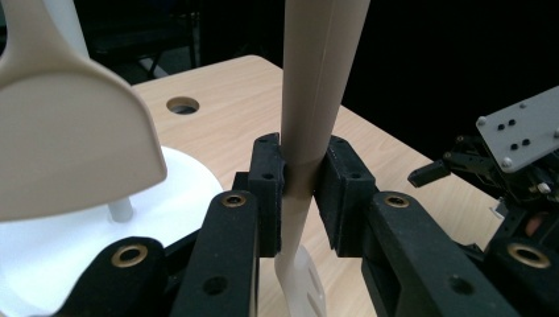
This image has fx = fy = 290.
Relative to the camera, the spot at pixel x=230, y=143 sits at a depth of 41 centimeters.
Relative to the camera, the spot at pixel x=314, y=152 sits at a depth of 9 centimeters.
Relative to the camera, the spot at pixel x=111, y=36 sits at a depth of 100 centimeters.
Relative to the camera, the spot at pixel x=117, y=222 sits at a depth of 28 centimeters.
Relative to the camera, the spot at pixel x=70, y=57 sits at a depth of 15 centimeters.
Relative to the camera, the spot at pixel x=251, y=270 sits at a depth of 5 centimeters.
